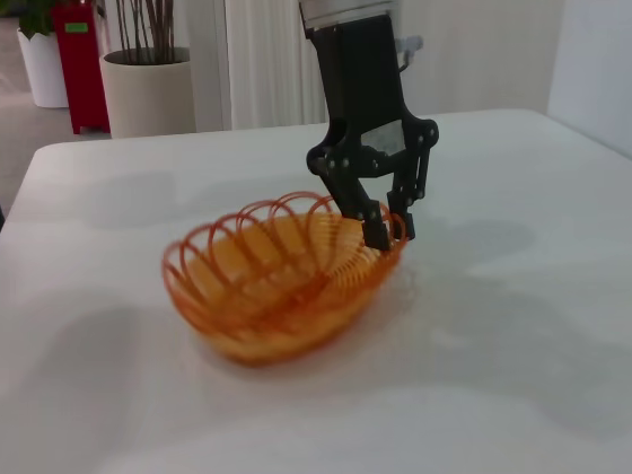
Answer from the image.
**Question:** Need depth of the basket located at <274, 277> from the camera. Roughly is fine. Answer in a sentence.
**Answer:** The camera depth at the basket located at <274, 277> is 48 centimeters.

**Question:** Given the surface at <160, 414> and the surface at <587, 143>, return the one farther from the camera. Answer in a sentence.
**Answer:** In terms of distance to the camera, between the surface at <160, 414> and the surface at <587, 143> the larger belongs to the surface at <587, 143>.

**Question:** How much farther into the scene does the surface at <536, 69> lie than the surface at <565, 198>? Roughly is fine. Answer in a sentence.
**Answer:** Subtracting the depth of the surface at <565, 198> from that of the surface at <536, 69> gives 40 centimeters.

**Question:** The surface at <555, 282> is how far from the camera? Roughly is fine. Answer in a sentence.
**Answer:** In camera coordinates, the surface at <555, 282> has a depth of 48 centimeters.

**Question:** Quick one: depth of the surface at <491, 417>? Roughly is fine. Answer in a sentence.
**Answer:** Measured from the camera, the surface at <491, 417> is 35 centimeters away.

**Question:** what's the real distance the basket located at <274, 277> to the surface at <587, 143>
Roughly is fine. Answer in a sentence.
**Answer:** Going straight from the basket located at <274, 277> to the surface at <587, 143> covers 44 centimeters.

**Question:** Checking: how far is the surface at <340, 56> from my camera right now? Roughly is fine. Tell me briefly.
**Answer:** The surface at <340, 56> is at a depth of 39 centimeters.

